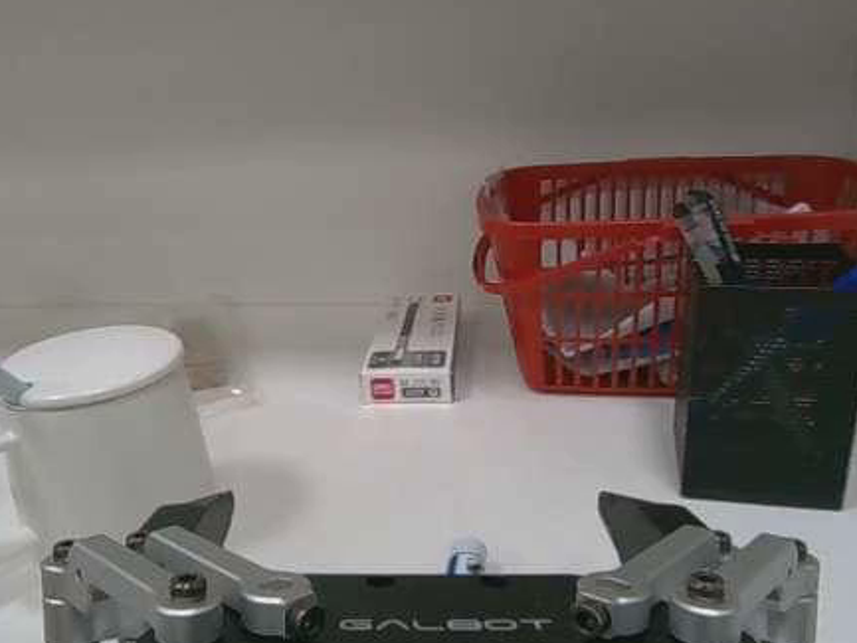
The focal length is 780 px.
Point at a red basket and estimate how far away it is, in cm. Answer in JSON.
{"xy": [580, 234], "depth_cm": 42.2}
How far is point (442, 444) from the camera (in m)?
0.441
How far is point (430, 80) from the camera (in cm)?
58.3
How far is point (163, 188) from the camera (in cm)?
66.6
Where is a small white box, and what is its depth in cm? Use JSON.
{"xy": [410, 363], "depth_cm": 49.6}
